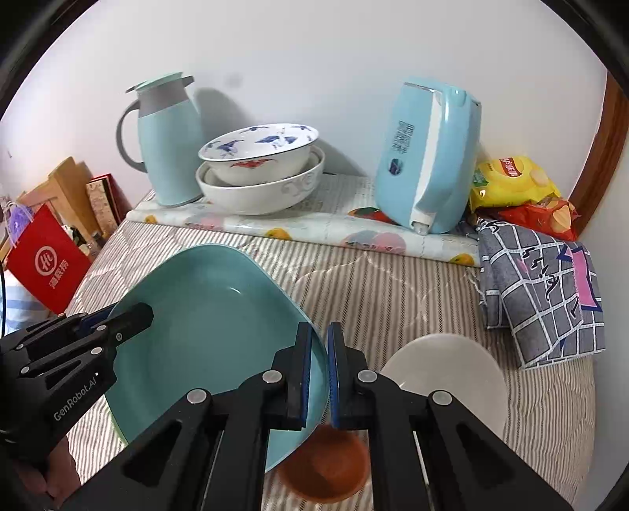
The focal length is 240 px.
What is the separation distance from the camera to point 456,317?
247 mm

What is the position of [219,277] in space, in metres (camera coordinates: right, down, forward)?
(-0.071, 0.006, 0.161)

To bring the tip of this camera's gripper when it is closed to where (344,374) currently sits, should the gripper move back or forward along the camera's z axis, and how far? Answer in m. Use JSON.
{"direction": "back", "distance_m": 0.048}

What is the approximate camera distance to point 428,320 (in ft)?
0.810

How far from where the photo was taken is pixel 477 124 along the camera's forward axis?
211 millimetres

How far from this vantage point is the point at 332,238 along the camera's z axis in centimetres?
29.9

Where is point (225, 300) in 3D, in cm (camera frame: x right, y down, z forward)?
(-6.5, 2.2, 15.7)

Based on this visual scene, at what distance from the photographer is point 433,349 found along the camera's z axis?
0.176 meters

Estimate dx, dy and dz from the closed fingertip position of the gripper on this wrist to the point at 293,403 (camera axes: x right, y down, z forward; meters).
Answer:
(-0.009, 0.006, -0.061)

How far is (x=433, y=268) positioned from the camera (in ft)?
0.951

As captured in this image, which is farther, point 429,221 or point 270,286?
point 429,221

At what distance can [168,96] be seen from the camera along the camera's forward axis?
0.819 ft

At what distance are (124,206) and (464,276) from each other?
928 mm

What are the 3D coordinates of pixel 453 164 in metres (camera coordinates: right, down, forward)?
(0.127, -0.098, 0.188)

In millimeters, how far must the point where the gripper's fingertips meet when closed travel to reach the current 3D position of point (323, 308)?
131

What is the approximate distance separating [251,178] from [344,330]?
0.212 meters

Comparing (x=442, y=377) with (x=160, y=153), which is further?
(x=160, y=153)

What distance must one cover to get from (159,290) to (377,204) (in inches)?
12.15

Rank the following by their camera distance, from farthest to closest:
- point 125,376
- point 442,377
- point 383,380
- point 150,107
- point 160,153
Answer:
point 160,153 > point 150,107 > point 442,377 > point 125,376 > point 383,380

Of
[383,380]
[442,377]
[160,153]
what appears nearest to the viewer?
[383,380]

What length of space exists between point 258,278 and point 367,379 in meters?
0.100

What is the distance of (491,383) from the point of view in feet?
0.490

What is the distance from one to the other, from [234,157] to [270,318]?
0.326m

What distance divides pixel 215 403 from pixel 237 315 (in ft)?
0.299

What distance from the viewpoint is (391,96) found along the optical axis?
1.008ft

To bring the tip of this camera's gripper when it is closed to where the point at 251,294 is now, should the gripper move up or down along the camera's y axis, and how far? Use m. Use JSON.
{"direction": "up", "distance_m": 0.019}
